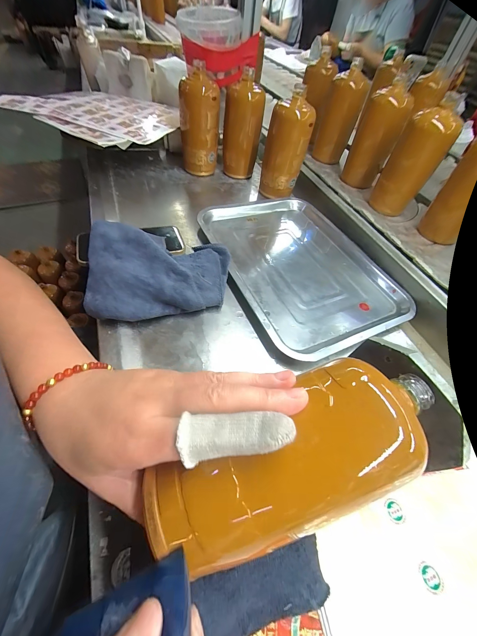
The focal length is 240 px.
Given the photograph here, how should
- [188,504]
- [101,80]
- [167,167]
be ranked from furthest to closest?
1. [101,80]
2. [167,167]
3. [188,504]

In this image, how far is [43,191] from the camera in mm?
1694

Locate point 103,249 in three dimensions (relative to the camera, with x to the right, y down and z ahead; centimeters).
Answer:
(-18.4, -9.4, 33.3)

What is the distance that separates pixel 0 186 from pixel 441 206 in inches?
94.71

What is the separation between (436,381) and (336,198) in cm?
48.2

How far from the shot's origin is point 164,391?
15.1 centimetres

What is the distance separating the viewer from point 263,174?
56.6 centimetres

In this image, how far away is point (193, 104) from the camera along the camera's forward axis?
1.769 ft

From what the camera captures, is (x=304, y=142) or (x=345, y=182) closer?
(x=304, y=142)

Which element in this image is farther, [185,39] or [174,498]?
[185,39]

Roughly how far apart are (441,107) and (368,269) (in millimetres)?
287

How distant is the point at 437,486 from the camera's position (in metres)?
0.24

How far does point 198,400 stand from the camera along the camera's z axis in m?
0.14

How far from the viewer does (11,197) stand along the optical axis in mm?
1639

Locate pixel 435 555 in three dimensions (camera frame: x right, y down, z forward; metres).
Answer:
(0.170, 0.205, 0.210)

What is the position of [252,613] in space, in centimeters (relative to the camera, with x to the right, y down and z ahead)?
(1.0, 20.2, 16.6)

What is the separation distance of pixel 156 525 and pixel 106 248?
320 mm

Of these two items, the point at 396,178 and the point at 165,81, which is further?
the point at 165,81

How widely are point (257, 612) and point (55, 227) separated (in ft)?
7.08

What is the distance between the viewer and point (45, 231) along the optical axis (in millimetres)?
1684

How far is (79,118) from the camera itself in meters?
0.52

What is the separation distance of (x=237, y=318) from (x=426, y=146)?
1.551ft

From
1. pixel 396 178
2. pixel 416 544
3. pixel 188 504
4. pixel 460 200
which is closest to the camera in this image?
pixel 188 504
